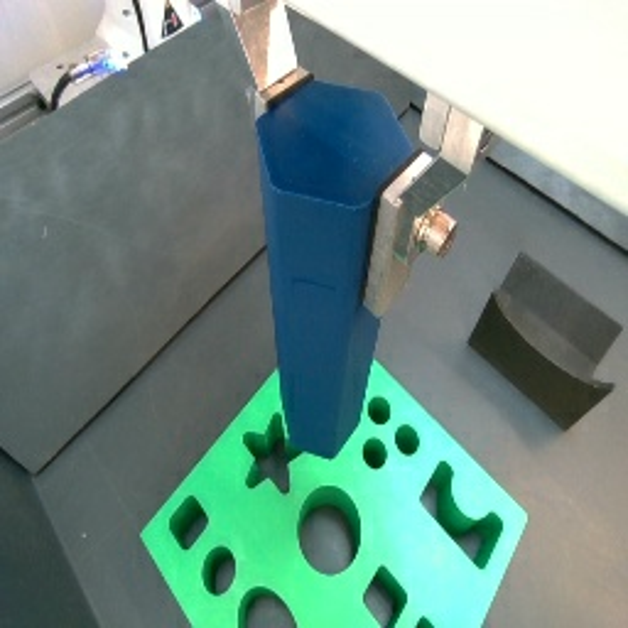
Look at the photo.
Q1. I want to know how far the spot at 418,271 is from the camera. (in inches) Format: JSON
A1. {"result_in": 19.4}

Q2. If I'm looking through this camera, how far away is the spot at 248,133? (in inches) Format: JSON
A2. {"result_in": 18.7}

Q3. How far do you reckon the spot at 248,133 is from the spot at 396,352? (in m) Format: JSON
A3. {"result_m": 0.268}

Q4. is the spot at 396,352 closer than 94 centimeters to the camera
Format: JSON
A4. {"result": true}

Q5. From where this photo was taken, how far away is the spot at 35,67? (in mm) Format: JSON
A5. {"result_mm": 676}

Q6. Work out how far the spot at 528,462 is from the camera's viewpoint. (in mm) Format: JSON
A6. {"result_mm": 387}

